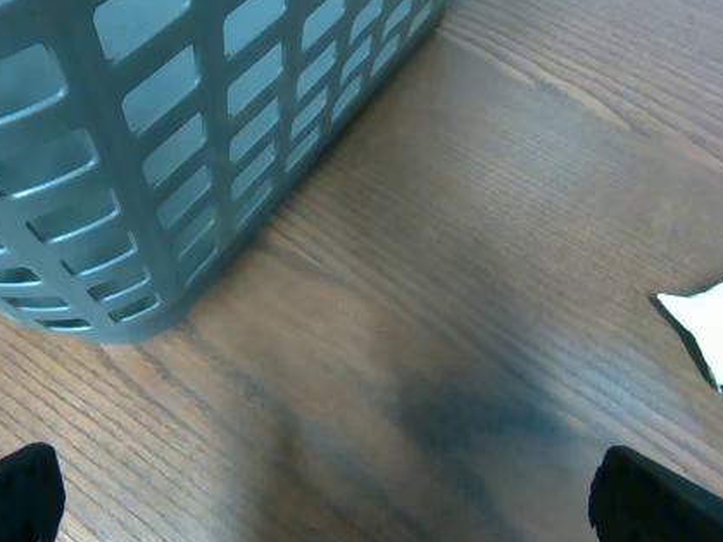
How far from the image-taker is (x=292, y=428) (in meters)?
0.236

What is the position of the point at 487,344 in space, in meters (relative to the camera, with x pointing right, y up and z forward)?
(0.057, -0.034, 0.263)

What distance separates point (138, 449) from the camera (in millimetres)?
226

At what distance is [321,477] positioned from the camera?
228 mm

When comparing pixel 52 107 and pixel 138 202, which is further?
pixel 138 202

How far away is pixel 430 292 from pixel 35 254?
0.176 metres

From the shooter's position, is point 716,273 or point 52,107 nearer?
point 52,107

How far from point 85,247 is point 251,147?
0.221 feet

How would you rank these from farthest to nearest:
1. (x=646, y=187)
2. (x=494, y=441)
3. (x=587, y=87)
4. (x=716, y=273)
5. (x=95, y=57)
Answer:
(x=587, y=87)
(x=646, y=187)
(x=716, y=273)
(x=494, y=441)
(x=95, y=57)

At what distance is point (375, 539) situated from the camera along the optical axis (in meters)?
0.219

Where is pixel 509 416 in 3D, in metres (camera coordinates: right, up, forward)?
(0.064, -0.063, 0.247)

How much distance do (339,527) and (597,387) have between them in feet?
0.428

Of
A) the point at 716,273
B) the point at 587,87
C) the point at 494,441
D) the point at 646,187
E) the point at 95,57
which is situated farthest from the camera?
the point at 587,87

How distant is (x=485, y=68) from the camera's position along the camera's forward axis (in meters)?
0.352

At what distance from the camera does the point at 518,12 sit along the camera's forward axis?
0.381m

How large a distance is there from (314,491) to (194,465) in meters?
0.051

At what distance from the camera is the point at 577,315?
0.274 m

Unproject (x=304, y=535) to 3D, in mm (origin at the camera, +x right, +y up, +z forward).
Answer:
(-23, -104, 217)

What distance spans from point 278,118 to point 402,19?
109 mm

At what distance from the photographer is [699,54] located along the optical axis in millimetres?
375

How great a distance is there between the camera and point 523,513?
229 millimetres

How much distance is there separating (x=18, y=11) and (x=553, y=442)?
238mm
